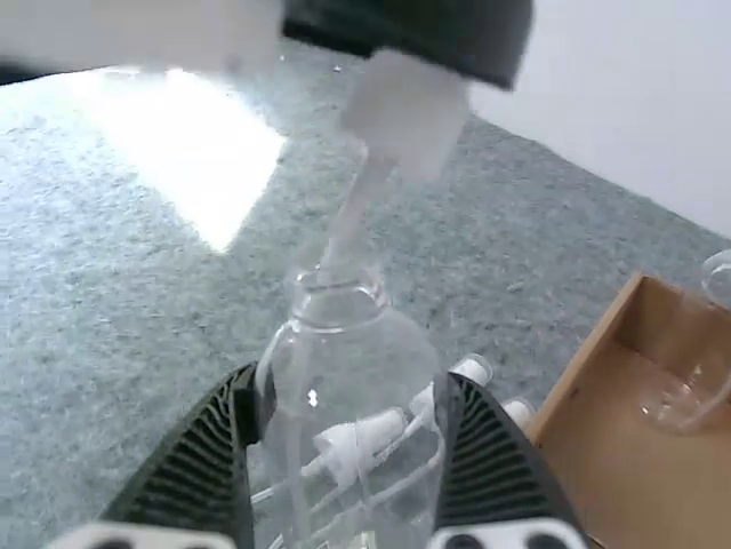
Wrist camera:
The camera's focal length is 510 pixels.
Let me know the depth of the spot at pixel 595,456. Close to 12.1 in.
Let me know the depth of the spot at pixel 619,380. Close to 13.6 in.
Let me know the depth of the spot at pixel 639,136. Close to 20.0 in.
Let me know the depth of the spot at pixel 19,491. Close to 9.8 in.
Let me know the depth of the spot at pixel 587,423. Close to 12.7 in.
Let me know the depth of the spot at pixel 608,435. Close to 12.5 in.
